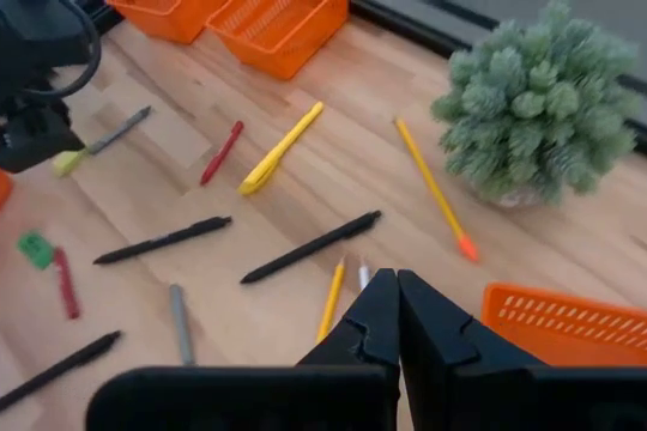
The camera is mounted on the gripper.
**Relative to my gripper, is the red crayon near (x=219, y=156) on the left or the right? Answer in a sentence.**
I'd say left.

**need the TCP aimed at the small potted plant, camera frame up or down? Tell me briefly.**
Up in the wrist-cam view.

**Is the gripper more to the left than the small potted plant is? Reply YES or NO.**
YES.

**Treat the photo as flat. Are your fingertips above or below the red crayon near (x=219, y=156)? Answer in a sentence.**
The fingertips appear below the red crayon near (x=219, y=156) in the photo.

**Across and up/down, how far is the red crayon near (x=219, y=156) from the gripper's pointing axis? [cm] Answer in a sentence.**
The sideways and vertical offset from the gripper's axis to the red crayon near (x=219, y=156) is 16.8 centimetres left and 3.1 centimetres down.

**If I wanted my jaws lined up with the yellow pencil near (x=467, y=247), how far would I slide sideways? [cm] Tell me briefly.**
Roughly 8.1 centimetres right for the yellow pencil near (x=467, y=247).

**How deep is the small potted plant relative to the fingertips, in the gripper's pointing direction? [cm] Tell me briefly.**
16.2 centimetres more.

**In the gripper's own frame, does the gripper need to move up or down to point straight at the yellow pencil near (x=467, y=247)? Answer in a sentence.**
In the gripper's frame, pointing straight at the yellow pencil near (x=467, y=247) requires the gripper to move down.

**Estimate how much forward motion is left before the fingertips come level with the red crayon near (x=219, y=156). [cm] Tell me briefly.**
Around 32.7 centimetres forward.

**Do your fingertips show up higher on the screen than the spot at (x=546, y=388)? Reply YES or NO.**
YES.

